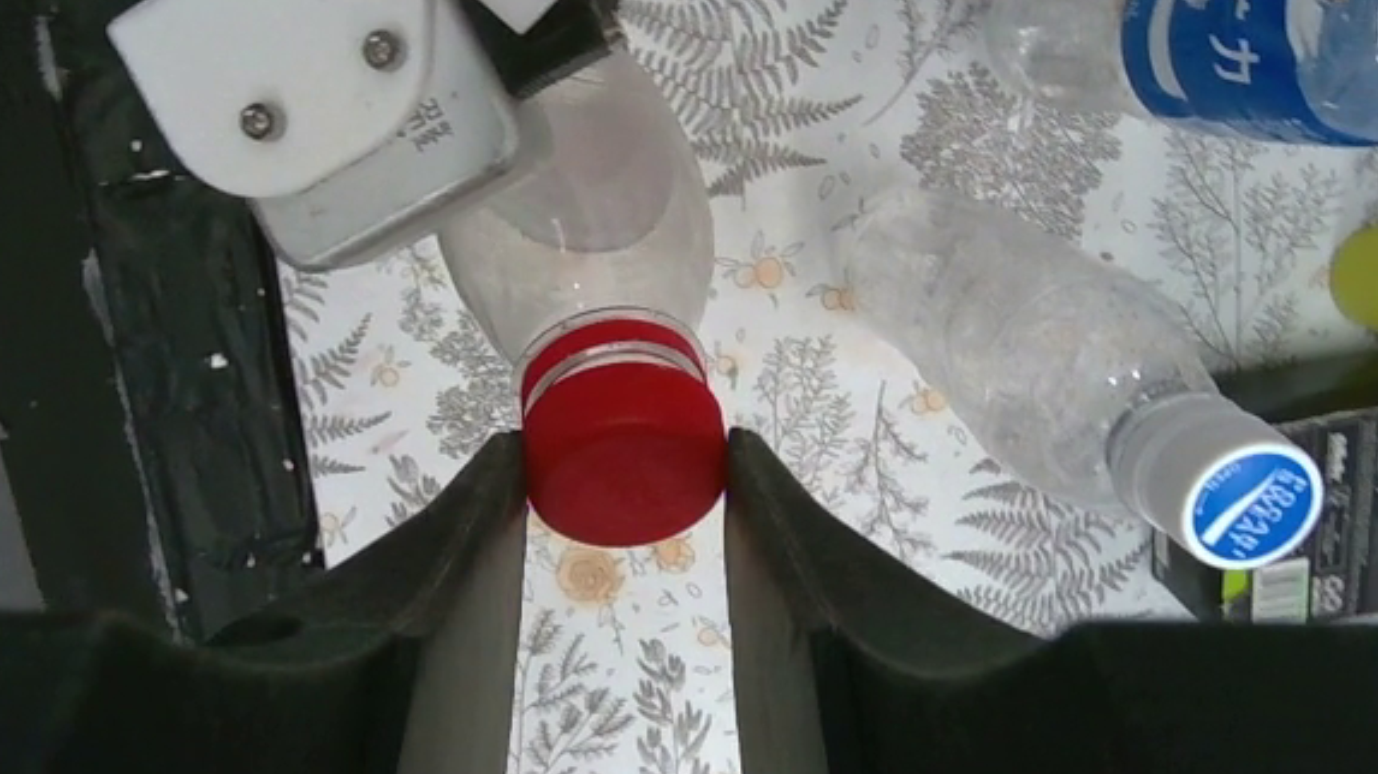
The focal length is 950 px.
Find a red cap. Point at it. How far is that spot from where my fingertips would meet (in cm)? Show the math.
Where the fingertips would meet: pixel (629, 452), depth: about 14.9 cm
Red cap: pixel (624, 438), depth: about 14.0 cm
Ahead = object depth - fingertip depth = 14.0 - 14.9 = -0.9 cm
Right of the fingertips: about -0.1 cm
Down from the fingertips: about -0.3 cm
Total distance = sqrt(ahead^2 + right^2 + down^2) = sqrt((-0.9)^2 + (-0.1)^2 + (-0.3)^2) = 1.0 cm
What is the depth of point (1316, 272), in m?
0.402
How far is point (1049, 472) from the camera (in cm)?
23.7
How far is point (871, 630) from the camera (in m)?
0.075
